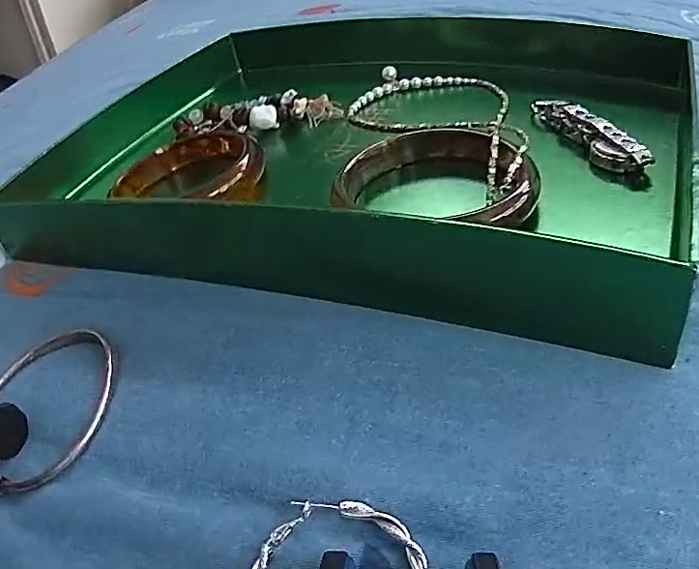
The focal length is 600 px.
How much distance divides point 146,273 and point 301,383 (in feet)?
0.319

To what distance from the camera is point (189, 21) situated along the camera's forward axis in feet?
2.281

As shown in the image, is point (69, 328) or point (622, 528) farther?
point (69, 328)

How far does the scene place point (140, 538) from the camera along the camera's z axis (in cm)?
13.5

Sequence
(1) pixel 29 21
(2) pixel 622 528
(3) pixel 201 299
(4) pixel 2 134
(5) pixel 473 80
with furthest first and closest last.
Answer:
(1) pixel 29 21 → (4) pixel 2 134 → (5) pixel 473 80 → (3) pixel 201 299 → (2) pixel 622 528

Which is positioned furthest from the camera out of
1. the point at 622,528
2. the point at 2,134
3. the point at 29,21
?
the point at 29,21

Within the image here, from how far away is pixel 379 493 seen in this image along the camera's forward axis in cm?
13.0

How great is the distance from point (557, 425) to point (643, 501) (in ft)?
0.094

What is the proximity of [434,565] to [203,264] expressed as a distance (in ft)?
0.431

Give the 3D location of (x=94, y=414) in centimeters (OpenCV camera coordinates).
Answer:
(-8.2, 3.8, 17.4)

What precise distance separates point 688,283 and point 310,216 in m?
0.102

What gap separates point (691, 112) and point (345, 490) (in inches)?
7.61

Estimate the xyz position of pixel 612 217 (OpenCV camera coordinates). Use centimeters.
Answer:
(9.3, -2.7, 20.0)

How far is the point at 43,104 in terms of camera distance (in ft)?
1.893

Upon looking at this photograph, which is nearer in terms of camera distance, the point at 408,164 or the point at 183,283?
the point at 183,283

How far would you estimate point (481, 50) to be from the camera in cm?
32.9

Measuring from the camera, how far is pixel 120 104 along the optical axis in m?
0.328

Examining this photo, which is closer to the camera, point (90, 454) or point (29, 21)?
point (90, 454)

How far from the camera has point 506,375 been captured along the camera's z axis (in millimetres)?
149

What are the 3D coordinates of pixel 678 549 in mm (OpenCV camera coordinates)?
(70, 54, 104)

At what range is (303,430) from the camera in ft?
0.489

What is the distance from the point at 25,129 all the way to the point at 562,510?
22.41 inches

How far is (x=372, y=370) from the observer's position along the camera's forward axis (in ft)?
0.523
